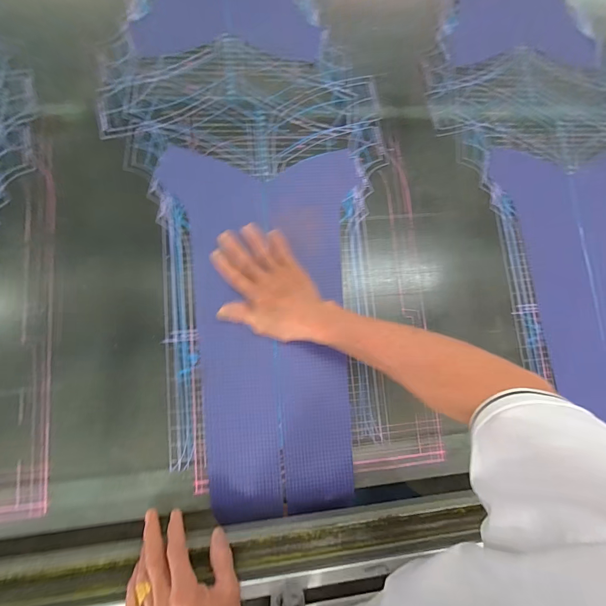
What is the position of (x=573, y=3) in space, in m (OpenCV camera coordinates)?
(0.472, -0.522, 0.567)

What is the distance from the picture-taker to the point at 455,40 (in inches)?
23.98

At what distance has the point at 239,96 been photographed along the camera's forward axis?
0.466 meters

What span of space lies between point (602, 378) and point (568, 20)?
60.7cm

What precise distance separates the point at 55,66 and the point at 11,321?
1.116 feet

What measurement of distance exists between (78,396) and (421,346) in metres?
0.402

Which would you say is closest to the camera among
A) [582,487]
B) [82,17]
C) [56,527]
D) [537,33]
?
[582,487]

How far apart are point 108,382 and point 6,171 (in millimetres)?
297

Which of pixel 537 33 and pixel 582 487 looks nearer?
pixel 582 487

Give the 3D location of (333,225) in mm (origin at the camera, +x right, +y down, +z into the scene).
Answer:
(43, -108, 457)

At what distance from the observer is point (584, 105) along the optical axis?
0.535 metres

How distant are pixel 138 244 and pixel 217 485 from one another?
1.057ft

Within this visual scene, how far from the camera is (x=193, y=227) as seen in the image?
1.426ft

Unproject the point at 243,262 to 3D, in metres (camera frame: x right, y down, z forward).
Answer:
(-0.077, -0.052, 0.420)

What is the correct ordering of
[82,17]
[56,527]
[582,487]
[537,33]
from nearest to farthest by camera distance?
[582,487] → [56,527] → [82,17] → [537,33]

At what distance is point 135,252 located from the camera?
17.05 inches

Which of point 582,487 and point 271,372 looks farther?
point 271,372

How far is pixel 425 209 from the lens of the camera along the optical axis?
1.569ft

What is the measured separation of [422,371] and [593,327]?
34.0 centimetres

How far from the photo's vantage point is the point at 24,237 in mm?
406

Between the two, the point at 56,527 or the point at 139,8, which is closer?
the point at 56,527

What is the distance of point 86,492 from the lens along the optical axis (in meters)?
0.379

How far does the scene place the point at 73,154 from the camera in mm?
424
